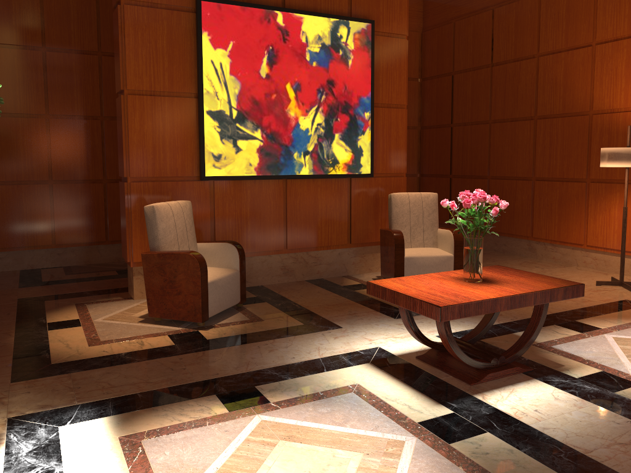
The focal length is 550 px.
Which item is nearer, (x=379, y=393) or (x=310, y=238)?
(x=379, y=393)

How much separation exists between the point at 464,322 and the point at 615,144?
328 centimetres

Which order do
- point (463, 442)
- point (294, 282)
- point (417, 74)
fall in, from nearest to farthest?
1. point (463, 442)
2. point (294, 282)
3. point (417, 74)

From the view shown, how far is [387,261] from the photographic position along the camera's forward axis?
18.9ft

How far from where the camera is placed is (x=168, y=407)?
9.58 feet

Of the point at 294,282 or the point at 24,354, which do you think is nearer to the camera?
the point at 24,354

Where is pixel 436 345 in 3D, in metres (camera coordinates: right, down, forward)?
(0.79, 0.85, 3.57)

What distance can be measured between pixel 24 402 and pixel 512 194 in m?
6.43

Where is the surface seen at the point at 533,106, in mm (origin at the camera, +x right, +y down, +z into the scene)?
(2869, -1421, 7191)

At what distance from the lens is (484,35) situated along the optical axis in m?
7.90

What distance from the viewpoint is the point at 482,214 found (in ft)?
11.3

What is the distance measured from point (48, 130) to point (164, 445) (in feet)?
17.5

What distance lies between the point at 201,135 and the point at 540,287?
335 centimetres

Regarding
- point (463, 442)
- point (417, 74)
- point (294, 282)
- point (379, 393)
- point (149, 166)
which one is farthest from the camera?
point (417, 74)

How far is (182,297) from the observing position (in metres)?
4.34

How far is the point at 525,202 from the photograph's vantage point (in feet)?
24.2

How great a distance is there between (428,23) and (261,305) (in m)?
6.14

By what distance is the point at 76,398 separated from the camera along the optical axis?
3.04 m

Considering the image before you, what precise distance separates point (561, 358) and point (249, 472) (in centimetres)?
233

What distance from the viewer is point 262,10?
5.45 metres

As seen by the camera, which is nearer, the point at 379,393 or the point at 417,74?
the point at 379,393

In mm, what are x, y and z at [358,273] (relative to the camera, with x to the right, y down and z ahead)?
(506, 689, 6365)

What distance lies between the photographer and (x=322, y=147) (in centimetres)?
589
